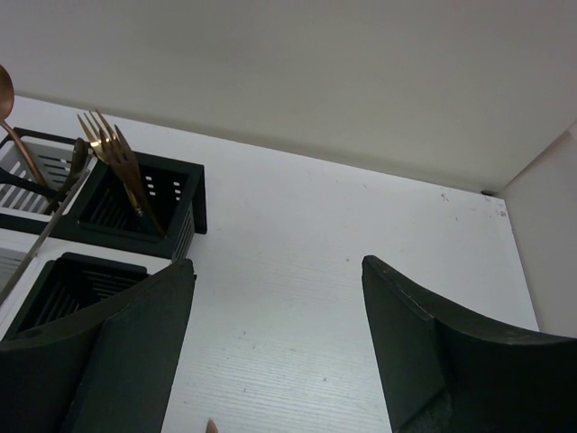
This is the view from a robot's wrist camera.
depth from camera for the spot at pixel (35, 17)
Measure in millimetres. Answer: Roughly 434 millimetres.
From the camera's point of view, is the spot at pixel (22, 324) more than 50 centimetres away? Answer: No.
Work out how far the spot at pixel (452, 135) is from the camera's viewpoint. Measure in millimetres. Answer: Roughly 518 millimetres.
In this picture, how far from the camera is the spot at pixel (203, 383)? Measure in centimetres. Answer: Roughly 36.5 centimetres.
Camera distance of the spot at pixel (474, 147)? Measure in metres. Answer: Roughly 0.531 metres.
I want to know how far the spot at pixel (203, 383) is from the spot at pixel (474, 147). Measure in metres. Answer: Roughly 0.489 metres.
